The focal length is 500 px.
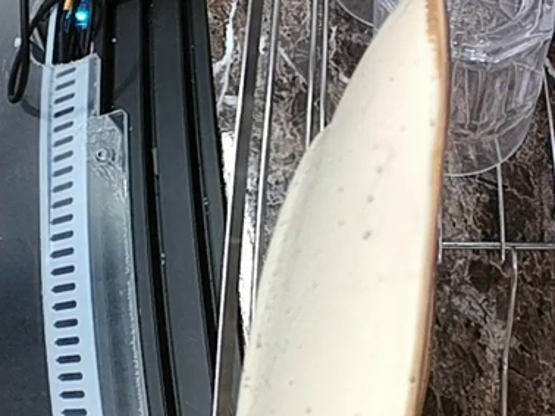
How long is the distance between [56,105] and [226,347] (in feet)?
0.67

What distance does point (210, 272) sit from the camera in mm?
268

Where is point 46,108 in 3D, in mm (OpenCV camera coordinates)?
(-163, -71, 326)

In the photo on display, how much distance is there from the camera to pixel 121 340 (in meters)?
0.27

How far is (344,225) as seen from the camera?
6.5 centimetres

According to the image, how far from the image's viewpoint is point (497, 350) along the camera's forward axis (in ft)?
0.74

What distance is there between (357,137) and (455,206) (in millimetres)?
196

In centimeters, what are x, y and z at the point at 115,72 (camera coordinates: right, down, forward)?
(-10.8, -9.1, 31.8)

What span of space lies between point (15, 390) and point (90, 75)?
21.4 cm

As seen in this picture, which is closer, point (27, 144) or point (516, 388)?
point (516, 388)

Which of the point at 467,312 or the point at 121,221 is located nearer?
the point at 467,312

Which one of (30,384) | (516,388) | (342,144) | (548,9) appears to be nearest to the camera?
(342,144)

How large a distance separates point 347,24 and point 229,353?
0.20 metres

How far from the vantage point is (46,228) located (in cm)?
29.9

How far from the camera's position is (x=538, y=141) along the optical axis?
247mm

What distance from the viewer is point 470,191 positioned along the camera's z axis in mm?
249

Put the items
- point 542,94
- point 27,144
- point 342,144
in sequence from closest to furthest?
point 342,144
point 542,94
point 27,144

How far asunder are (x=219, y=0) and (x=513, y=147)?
20.7 cm

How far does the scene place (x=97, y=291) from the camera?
0.916 feet

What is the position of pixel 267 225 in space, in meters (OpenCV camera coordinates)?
(-0.005, 0.009, 0.266)

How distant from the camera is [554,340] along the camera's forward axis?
0.22 meters

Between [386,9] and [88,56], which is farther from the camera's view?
[88,56]

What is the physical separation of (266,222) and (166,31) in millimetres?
152
